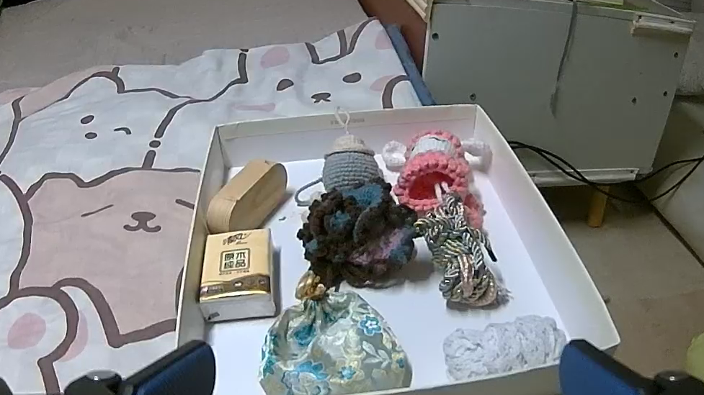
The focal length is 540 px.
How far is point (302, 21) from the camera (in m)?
0.913
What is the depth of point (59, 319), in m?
0.355
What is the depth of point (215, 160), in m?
0.485
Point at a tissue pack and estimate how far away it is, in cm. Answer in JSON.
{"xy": [238, 265], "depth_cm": 37.9}
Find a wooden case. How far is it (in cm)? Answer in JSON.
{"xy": [246, 193], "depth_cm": 42.3}
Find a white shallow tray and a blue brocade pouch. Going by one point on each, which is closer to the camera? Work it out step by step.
White shallow tray: at (532, 199), depth ≈ 42.6 cm
Blue brocade pouch: at (334, 349), depth ≈ 32.1 cm
Comparison: 32.1 < 42.6
Answer: blue brocade pouch
